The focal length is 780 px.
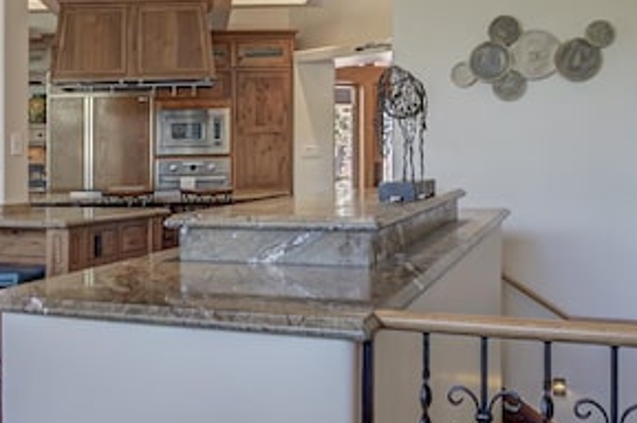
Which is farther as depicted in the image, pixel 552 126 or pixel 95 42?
pixel 95 42

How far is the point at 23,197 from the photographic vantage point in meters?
4.49

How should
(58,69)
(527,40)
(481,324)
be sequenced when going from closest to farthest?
(481,324) < (527,40) < (58,69)

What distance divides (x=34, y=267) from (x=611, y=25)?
3572 mm

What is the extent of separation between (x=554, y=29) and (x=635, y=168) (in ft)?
3.10

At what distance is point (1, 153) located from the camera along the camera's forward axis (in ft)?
13.8

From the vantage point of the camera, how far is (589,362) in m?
4.90

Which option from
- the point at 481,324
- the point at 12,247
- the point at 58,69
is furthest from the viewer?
the point at 58,69

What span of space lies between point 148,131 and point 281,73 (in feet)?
4.85

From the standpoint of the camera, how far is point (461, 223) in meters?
3.49

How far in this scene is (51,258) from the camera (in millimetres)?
3836

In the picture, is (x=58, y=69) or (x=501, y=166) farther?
(x=58, y=69)

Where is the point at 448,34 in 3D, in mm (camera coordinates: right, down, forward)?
(800, -1113, 4975)

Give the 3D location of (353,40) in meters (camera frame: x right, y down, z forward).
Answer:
(0.33, -1.71, 7.83)

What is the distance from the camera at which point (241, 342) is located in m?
1.60

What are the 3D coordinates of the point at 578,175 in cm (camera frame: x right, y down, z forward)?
(154, -22, 486)

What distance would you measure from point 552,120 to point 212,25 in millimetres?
4112

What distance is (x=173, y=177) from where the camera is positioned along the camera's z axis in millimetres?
7908

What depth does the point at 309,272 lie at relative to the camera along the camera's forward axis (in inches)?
82.3

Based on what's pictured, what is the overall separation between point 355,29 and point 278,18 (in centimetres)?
85

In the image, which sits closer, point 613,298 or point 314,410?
point 314,410

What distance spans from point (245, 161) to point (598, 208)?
156 inches

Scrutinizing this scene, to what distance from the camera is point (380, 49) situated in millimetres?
7637
